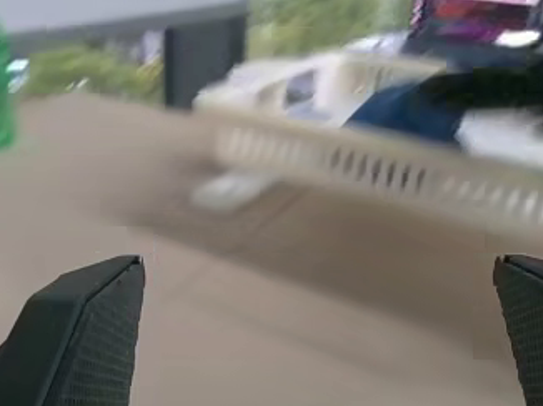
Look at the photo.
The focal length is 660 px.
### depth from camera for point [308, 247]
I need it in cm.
45.9 cm

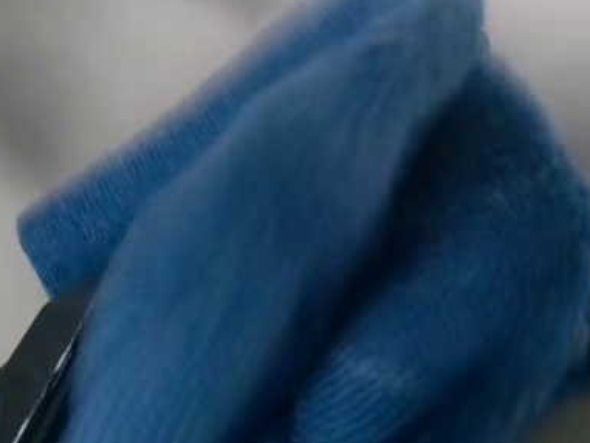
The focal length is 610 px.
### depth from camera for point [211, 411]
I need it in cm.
5.8 cm

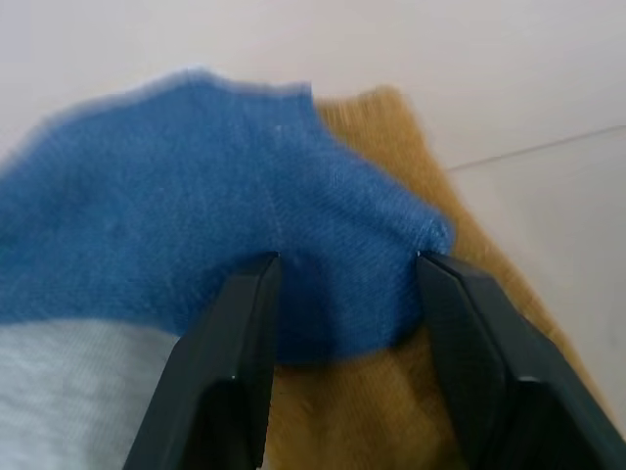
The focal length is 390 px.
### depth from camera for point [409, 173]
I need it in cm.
10.9 cm

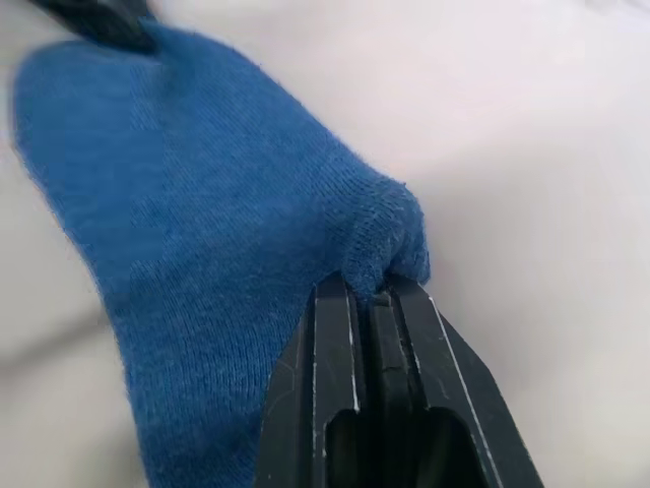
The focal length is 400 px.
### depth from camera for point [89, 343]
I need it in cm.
9.8 cm

